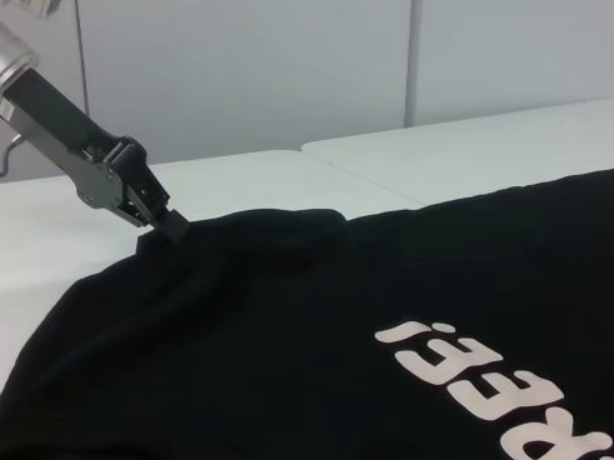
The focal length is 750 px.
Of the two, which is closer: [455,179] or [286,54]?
[455,179]

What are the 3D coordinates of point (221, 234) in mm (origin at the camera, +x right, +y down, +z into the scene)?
(-60, 3, 534)

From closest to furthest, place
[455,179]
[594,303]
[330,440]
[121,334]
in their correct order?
1. [330,440]
2. [121,334]
3. [594,303]
4. [455,179]

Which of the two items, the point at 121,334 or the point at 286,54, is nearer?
the point at 121,334

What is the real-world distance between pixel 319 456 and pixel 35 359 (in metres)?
0.162

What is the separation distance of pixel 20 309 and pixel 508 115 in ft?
2.446

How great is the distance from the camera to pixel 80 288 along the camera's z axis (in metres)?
0.471

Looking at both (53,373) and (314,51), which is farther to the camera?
(314,51)

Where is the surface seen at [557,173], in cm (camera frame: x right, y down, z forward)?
(25.3, -5.8, 76.7)

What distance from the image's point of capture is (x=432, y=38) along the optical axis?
972mm

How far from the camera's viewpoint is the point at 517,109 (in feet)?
3.487

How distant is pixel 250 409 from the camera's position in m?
0.367

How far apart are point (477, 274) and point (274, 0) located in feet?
1.620

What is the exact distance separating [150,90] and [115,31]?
7.5 cm

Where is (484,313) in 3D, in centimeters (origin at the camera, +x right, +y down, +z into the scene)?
(10.9, 5.1, 46.7)

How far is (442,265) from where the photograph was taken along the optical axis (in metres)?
0.531

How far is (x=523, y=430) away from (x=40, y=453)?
0.712 ft

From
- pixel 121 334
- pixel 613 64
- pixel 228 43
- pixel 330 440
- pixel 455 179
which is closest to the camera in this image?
pixel 330 440

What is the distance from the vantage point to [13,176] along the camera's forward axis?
0.890m

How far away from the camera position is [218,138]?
3.011 ft

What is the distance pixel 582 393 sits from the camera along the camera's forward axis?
0.386 metres

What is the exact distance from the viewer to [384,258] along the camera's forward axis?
54.2 cm

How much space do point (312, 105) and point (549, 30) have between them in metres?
0.356
